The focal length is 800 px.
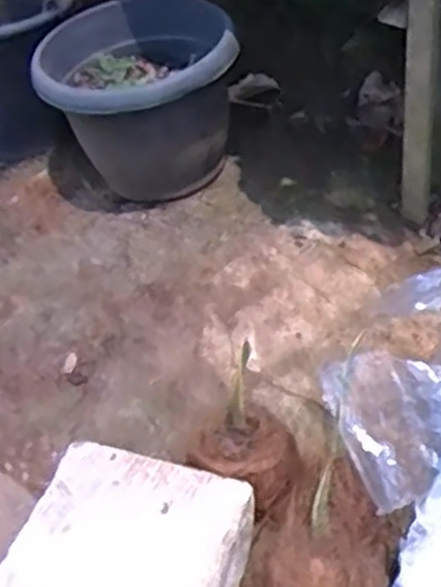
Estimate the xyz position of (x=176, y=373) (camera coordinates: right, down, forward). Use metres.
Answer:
(-0.054, 0.099, 1.004)

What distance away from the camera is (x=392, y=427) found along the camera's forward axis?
0.727 metres

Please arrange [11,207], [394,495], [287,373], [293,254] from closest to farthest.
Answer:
[394,495] → [287,373] → [293,254] → [11,207]

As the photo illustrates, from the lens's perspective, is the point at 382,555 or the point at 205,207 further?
the point at 205,207

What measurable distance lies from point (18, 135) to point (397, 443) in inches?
35.60

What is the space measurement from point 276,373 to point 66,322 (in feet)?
0.993

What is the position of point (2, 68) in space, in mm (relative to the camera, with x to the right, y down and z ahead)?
(-338, -350, 1242)

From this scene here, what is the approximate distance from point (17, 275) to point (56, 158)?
0.895 feet

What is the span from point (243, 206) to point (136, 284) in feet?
0.700

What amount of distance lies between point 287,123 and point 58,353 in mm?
616

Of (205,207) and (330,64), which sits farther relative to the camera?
(330,64)

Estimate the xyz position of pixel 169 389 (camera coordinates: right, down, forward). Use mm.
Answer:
(-62, 117, 988)

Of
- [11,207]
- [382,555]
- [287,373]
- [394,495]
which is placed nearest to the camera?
[394,495]

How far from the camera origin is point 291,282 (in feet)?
3.524

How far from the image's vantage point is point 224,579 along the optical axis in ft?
2.447

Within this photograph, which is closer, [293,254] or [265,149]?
[293,254]

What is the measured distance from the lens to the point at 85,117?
3.748 ft

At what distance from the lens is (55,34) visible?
1.230 meters

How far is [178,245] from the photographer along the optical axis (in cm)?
116.8

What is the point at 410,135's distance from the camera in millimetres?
1040

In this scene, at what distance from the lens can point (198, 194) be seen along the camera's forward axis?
4.071ft

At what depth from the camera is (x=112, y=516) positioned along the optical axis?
78.1 cm

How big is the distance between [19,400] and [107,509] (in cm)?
26.8
